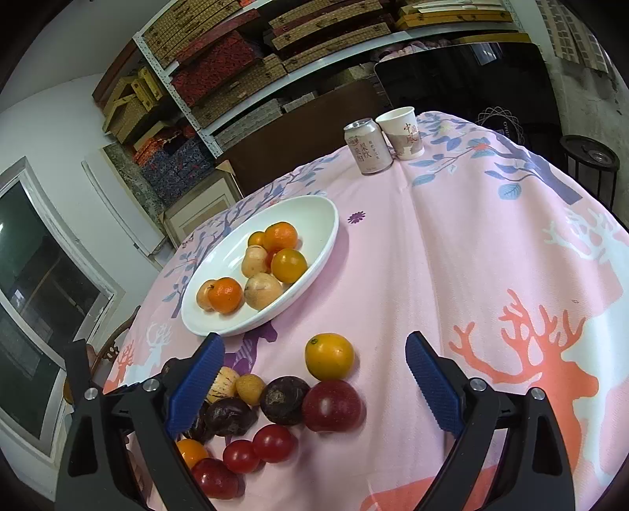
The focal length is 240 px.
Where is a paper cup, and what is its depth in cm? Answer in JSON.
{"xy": [398, 123], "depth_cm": 32.3}
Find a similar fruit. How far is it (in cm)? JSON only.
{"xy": [328, 352], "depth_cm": 16.0}
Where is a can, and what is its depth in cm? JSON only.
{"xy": [363, 135], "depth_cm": 34.6}
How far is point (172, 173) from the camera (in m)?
1.290
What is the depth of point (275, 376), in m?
0.201
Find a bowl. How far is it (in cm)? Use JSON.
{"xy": [313, 215], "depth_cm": 33.9}
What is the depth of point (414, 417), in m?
0.119
